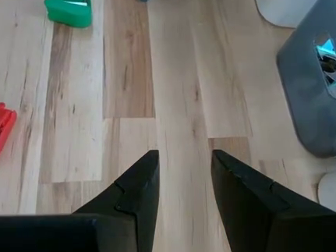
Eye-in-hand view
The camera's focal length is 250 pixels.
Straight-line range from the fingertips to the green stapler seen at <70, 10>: 18.0 cm.
